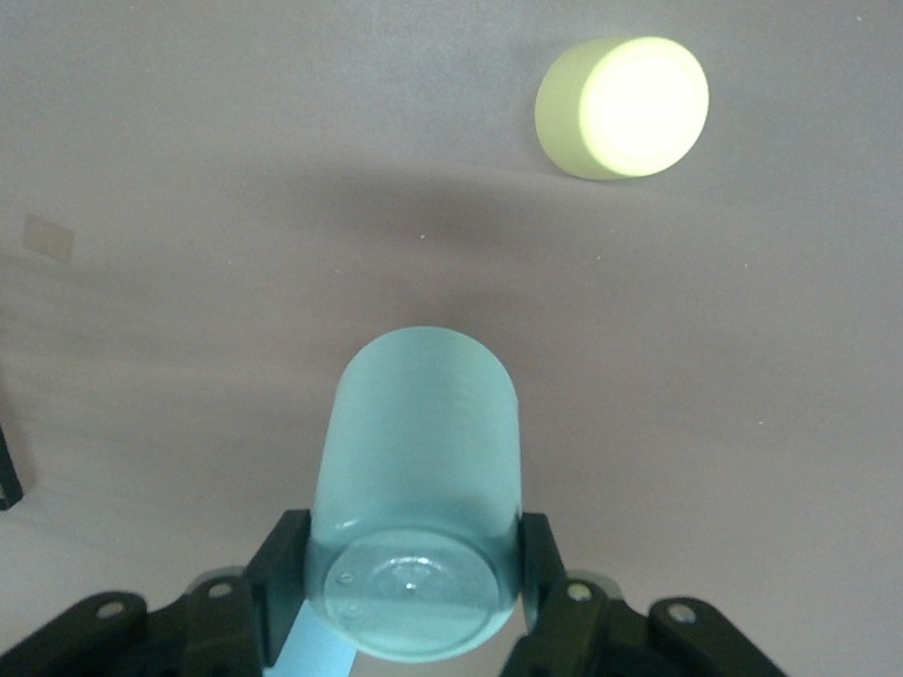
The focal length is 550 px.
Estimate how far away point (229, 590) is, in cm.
11.3
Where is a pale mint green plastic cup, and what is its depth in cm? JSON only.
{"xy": [412, 574], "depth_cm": 13.2}
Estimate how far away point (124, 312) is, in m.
0.361
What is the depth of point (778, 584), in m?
0.442
